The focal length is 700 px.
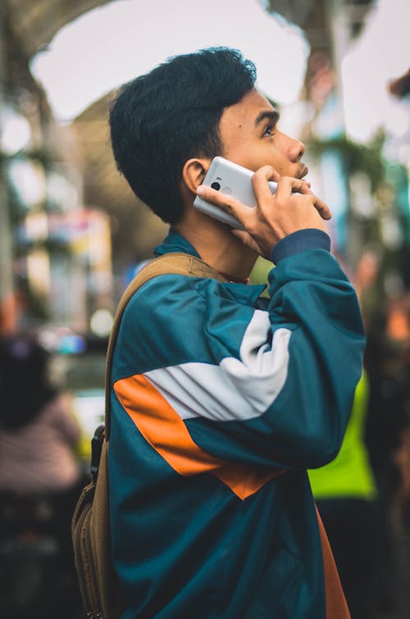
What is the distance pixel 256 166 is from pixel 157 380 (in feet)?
1.70

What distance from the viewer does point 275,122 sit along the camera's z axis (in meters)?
1.53

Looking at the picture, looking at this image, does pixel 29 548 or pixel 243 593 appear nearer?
pixel 243 593

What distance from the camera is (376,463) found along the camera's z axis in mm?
5195

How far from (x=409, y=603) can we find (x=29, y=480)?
2.86 metres

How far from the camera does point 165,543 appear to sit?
133cm

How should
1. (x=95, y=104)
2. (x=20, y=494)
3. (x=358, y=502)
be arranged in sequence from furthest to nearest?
(x=95, y=104) > (x=20, y=494) > (x=358, y=502)

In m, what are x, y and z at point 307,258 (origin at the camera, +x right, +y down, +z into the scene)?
(0.19, -0.09, 1.28)

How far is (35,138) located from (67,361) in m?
10.6

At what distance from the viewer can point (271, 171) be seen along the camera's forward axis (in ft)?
4.69

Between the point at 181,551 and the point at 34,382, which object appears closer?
the point at 181,551

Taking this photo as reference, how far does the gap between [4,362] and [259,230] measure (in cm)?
331

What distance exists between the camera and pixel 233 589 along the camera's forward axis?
4.21 ft

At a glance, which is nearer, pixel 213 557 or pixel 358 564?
pixel 213 557

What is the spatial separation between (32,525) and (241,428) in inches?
125

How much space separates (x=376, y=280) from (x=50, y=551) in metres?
7.02

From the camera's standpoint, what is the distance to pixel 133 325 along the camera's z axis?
4.34ft

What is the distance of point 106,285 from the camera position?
27484mm

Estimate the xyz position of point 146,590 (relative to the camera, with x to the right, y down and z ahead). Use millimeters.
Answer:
(-111, 533, 1328)

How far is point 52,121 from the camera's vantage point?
1845cm

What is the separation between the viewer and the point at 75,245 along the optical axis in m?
13.2

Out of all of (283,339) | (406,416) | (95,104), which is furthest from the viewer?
(95,104)

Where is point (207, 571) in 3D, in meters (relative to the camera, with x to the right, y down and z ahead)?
(0.01, 0.48, 1.28)
